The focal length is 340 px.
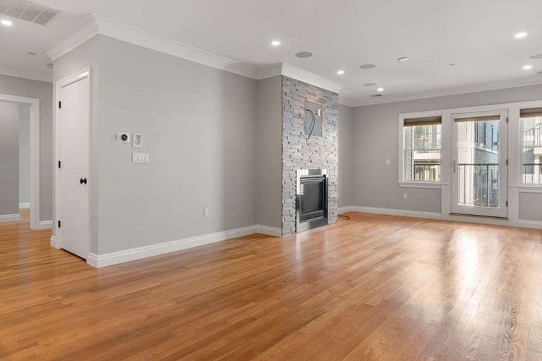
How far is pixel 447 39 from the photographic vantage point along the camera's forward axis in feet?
14.3

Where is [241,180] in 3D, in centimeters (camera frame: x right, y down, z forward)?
(-49, 0, 545)

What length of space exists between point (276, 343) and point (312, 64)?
4.32m

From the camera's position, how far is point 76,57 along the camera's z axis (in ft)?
12.8

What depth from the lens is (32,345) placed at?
2021 mm

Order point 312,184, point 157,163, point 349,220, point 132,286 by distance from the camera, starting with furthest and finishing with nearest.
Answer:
point 349,220 → point 312,184 → point 157,163 → point 132,286

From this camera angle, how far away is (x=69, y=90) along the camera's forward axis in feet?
13.3

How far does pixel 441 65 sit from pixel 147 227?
5.09m

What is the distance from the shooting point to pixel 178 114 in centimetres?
436

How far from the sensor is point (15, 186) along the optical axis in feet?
21.3

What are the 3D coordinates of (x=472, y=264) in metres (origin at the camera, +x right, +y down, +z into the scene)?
(2.28, 0.96, 4.11)

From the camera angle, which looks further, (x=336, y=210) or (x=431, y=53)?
(x=336, y=210)

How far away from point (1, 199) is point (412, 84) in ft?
28.0

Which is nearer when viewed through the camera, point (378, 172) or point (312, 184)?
point (312, 184)

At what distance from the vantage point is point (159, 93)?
13.5 feet

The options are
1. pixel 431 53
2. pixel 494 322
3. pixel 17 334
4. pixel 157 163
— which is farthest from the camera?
pixel 431 53

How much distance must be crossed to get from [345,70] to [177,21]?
10.3 ft

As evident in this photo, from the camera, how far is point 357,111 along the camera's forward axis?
28.3 feet

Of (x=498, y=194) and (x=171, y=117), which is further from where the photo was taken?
(x=498, y=194)

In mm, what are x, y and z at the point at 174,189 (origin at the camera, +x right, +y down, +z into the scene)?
(-1291, 120, 4374)

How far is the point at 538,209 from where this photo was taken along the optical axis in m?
6.60

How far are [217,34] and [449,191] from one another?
588cm

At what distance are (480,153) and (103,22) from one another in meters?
7.18
